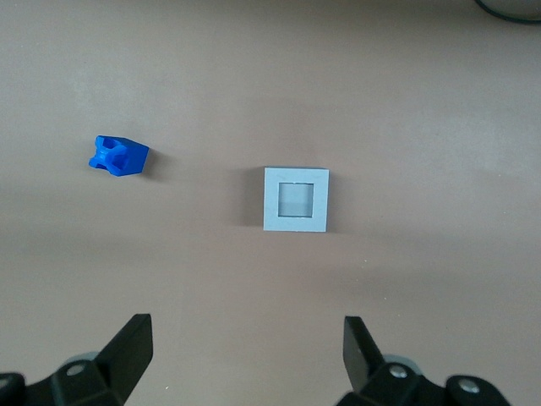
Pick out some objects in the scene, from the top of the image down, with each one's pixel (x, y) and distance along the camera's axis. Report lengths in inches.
1. blue plastic block: [120, 156], 17.9 in
2. blue plastic block: [296, 199], 18.6 in

